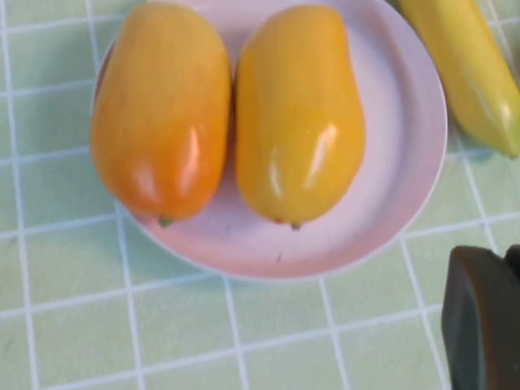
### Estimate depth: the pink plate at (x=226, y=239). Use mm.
I'd say 295 mm.

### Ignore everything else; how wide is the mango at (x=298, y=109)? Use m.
0.061 m

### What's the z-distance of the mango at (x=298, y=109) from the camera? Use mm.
Roughly 256 mm.

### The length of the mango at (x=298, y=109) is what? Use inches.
My estimate is 4.3 in.

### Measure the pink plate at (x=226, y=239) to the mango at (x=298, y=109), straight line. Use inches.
3.3 in or so.

